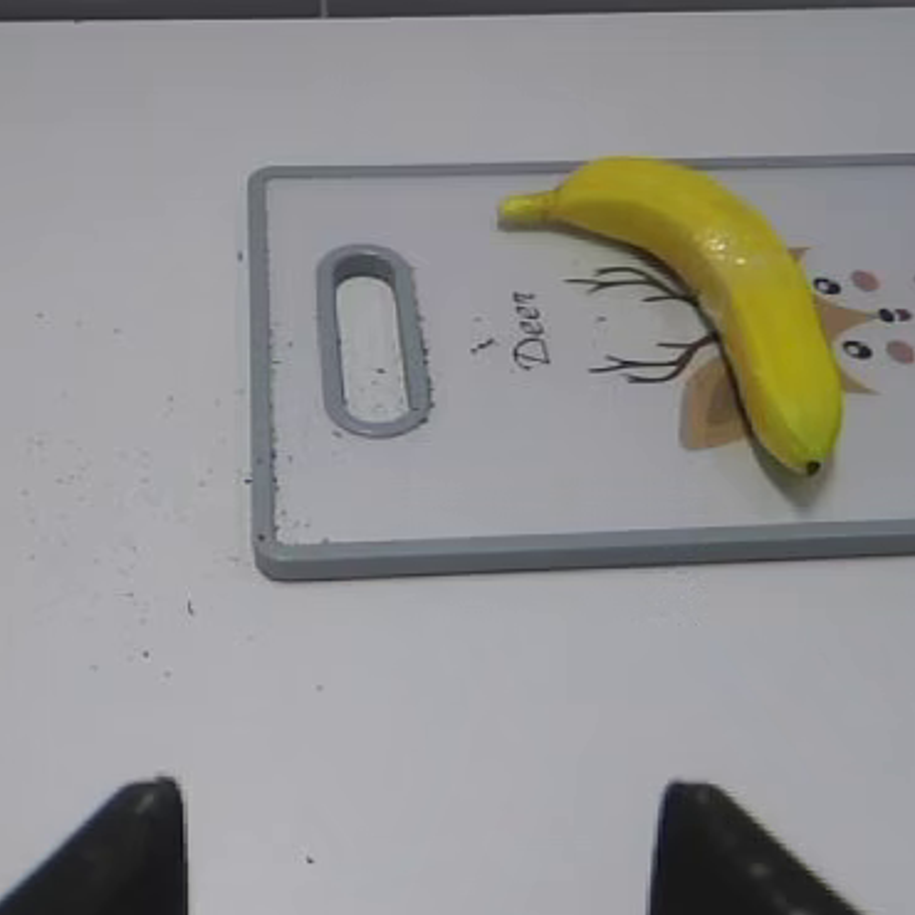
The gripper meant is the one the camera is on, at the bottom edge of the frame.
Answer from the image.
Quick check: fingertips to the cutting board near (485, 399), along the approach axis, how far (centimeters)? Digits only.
35
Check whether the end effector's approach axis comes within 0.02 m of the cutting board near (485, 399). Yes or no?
no
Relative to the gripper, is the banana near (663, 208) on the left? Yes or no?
no
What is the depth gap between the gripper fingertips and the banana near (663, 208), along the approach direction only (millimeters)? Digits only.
404
